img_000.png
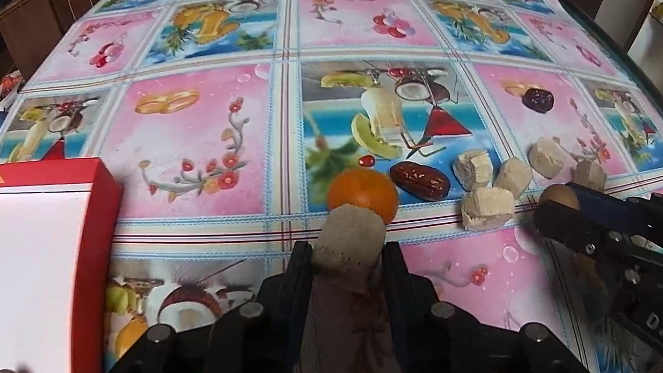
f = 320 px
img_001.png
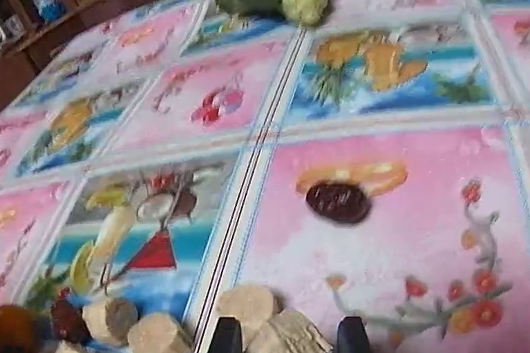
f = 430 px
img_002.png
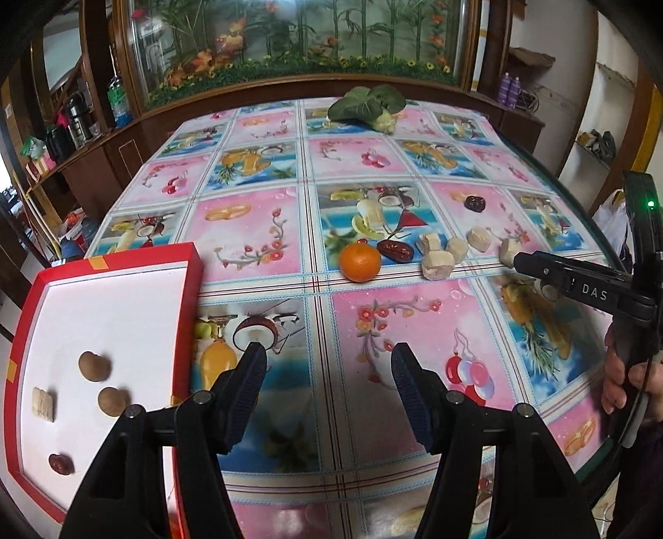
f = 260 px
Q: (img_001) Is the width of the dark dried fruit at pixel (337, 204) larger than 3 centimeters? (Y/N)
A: N
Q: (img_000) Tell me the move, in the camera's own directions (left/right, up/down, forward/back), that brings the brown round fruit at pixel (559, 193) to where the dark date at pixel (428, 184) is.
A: left by 7.2 centimeters, up by 0.5 centimeters, forward by 1.5 centimeters
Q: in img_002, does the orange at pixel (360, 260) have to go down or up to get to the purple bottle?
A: up
